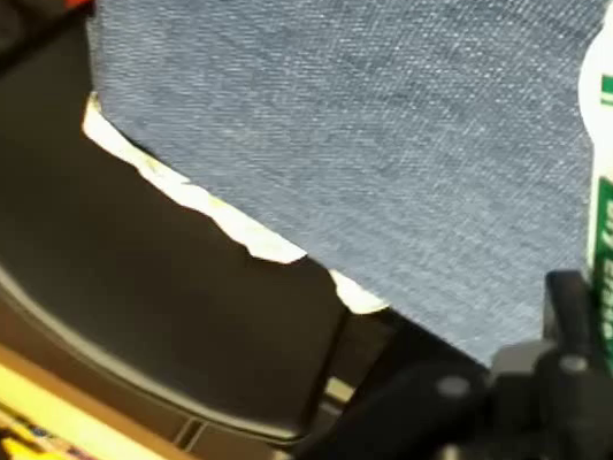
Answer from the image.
- the spot at (514, 414) depth (from camera): 12.0 cm
- the spot at (99, 288)/the spot at (116, 453) farther from lens: The spot at (116, 453)
- the spot at (447, 177) camera distance: 48.6 cm
- viewer distance to the spot at (62, 303): 89.2 cm
- nearer of the spot at (246, 270) and the spot at (236, 138): The spot at (236, 138)
- Distance (the spot at (116, 453), the spot at (62, 303)): 101.1 cm
- straight-line distance the spot at (246, 270) to the spot at (236, 138): 39.7 cm
